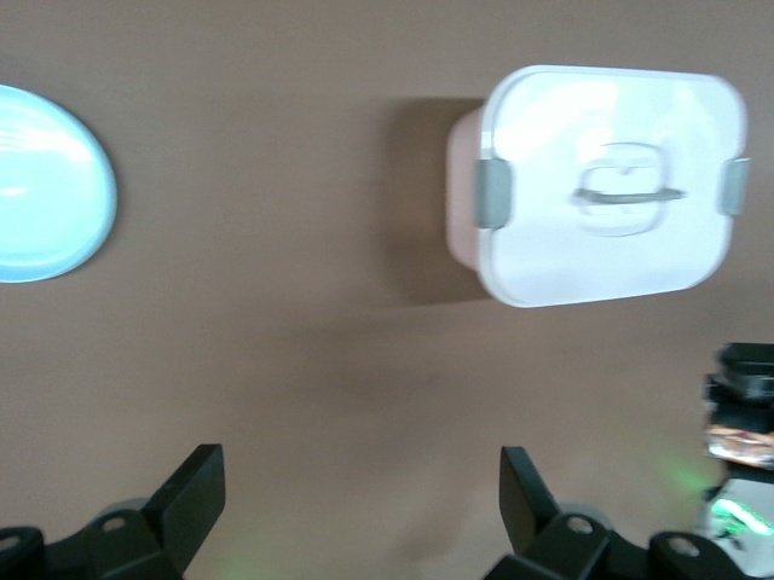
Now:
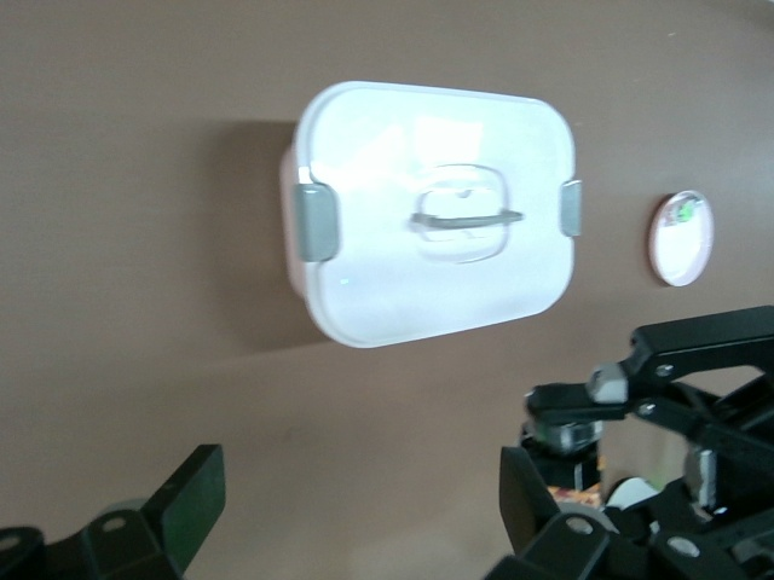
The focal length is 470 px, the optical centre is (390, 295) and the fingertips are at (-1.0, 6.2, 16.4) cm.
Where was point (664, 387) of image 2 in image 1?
out of view
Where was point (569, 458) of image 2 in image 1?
[755, 405]
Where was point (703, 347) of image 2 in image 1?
out of view
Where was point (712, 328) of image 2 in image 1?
out of view
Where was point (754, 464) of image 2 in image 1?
out of view
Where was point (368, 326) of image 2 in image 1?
[529, 288]
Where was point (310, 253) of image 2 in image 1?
[486, 220]
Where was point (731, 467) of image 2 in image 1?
out of view
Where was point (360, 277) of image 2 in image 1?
[528, 244]
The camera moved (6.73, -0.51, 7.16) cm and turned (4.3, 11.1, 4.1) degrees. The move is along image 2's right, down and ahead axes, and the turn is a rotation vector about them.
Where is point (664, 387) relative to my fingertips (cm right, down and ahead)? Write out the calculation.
Match in image 1: out of view, so can't triangulate
Depth by eye ≈ 19.2 cm
Right of the camera = (x − centre x) × depth / focal length = (664 − 390) × 19.2 / 470 = 11.2 cm
Down from the camera = (y − centre y) × depth / focal length = (387 − 295) × 19.2 / 470 = 3.8 cm
From the fingertips = (right, down, depth) − fingertips = (11.2, 3.8, 19.2) − (-1.0, 6.2, 16.4) = (12.2, -2.4, 2.8) cm
If I closed now, would that point be between the fingertips? no
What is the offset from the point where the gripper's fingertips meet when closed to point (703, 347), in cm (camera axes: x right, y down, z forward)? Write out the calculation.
Match in image 1: out of view, so can't triangulate
Depth by eye ≈ 17.9 cm
Right of the camera = (x − centre x) × depth / focal length = (703 − 390) × 17.9 / 470 = 11.9 cm
Down from the camera = (y − centre y) × depth / focal length = (347 − 295) × 17.9 / 470 = 2.0 cm
From the fingertips = (right, down, depth) − fingertips = (11.9, 2.0, 17.9) − (-1.0, 6.2, 16.4) = (12.9, -4.2, 1.5) cm
If I closed now, would that point be between the fingertips? no
